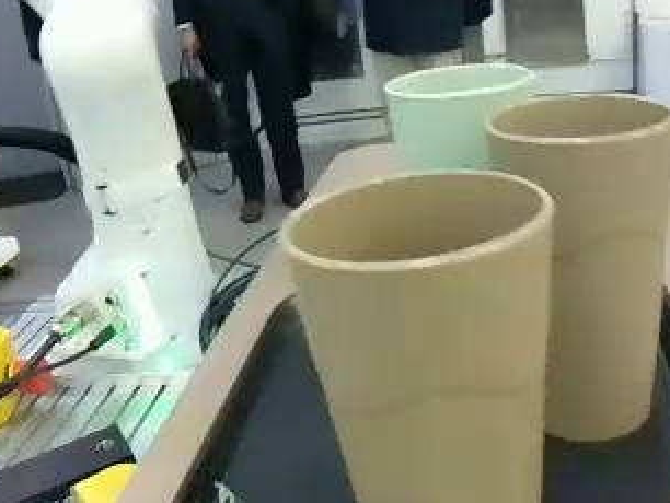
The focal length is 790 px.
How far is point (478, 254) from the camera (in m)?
0.214
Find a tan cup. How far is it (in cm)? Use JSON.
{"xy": [423, 270], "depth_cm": 21.0}
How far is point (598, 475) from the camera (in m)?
0.360
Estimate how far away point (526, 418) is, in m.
0.257
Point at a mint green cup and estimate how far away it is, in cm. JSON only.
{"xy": [443, 110], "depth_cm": 41.0}
